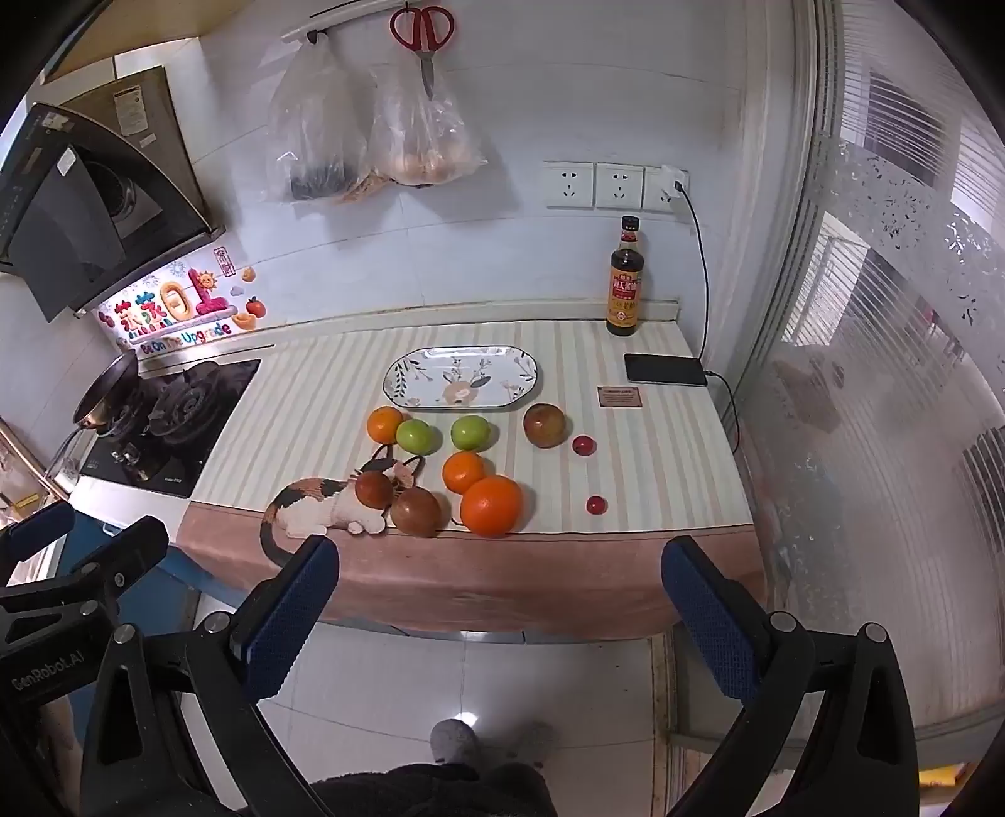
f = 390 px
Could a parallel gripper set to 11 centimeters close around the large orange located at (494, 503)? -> yes
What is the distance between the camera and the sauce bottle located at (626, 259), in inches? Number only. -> 25.3
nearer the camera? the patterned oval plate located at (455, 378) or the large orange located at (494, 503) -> large orange
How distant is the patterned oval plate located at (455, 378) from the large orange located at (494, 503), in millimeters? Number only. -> 306
